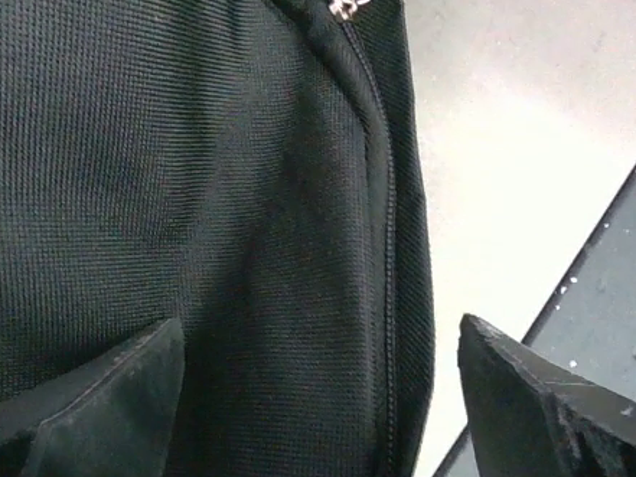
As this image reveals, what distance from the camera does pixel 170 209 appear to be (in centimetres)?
14.1

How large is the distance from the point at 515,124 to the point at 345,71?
7.6 centimetres

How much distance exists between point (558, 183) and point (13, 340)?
0.591ft

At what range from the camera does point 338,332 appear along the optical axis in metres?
0.15

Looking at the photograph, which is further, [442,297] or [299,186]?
[442,297]

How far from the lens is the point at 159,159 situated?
0.14m

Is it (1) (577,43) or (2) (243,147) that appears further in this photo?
(1) (577,43)

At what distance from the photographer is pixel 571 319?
205 mm

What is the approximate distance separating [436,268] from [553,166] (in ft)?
0.19

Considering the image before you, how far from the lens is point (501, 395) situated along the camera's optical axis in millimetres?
108

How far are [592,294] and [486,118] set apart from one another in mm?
77

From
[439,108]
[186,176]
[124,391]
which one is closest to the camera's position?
[124,391]

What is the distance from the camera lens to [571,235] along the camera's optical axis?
20.6 centimetres

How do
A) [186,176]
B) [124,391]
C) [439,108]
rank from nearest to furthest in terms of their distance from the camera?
[124,391] → [186,176] → [439,108]

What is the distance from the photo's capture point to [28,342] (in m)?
0.13

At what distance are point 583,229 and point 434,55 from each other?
8.5 cm

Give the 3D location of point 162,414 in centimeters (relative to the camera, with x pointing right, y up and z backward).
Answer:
(-3.5, -3.9, -12.4)

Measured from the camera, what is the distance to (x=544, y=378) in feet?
0.33

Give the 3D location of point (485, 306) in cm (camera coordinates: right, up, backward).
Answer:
(5.8, -2.4, -19.6)

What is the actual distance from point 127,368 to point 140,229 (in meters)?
0.04

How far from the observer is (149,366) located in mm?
117

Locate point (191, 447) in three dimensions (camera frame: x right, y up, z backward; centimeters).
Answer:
(-3.3, -5.4, -14.3)

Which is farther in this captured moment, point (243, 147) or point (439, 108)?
point (439, 108)
